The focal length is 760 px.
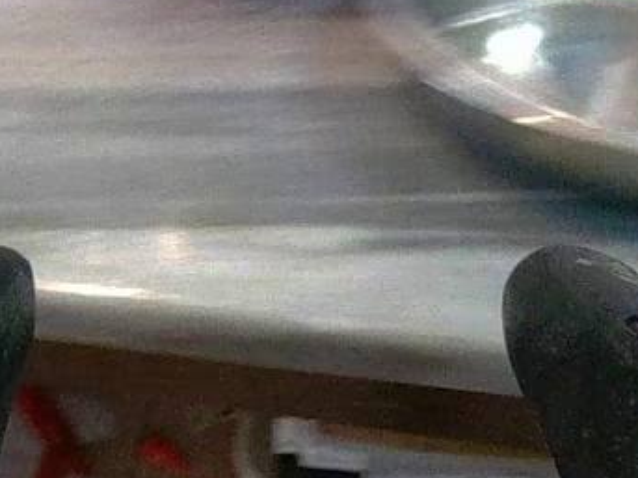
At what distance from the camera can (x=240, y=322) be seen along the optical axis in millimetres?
156

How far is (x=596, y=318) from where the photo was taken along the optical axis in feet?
0.28

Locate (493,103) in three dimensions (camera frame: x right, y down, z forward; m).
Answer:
(0.039, -0.031, 0.177)

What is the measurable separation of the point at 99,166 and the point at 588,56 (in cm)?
13.9

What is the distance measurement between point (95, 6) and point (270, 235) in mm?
118

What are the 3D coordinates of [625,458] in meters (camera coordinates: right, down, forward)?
(0.030, 0.022, 0.078)

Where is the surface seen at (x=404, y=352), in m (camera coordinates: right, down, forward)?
(0.017, 0.023, 0.156)

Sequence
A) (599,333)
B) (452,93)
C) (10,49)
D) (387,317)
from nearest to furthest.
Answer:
1. (599,333)
2. (387,317)
3. (452,93)
4. (10,49)

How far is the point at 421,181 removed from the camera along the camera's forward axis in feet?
0.59

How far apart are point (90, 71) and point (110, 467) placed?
768 mm

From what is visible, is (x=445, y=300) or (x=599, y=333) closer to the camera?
(x=599, y=333)

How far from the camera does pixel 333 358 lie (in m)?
0.16

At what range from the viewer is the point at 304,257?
0.16 metres

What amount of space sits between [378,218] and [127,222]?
2.22 inches

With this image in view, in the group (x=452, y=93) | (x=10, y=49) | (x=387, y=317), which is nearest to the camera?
(x=387, y=317)

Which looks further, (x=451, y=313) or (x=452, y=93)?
(x=452, y=93)

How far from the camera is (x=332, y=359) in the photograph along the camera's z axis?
0.16 meters

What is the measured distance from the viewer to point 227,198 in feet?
0.57

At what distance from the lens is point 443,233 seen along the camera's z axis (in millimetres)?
169

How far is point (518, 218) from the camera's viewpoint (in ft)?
0.57

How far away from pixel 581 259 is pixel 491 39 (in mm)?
131

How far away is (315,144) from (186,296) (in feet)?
0.18

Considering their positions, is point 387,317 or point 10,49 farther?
point 10,49
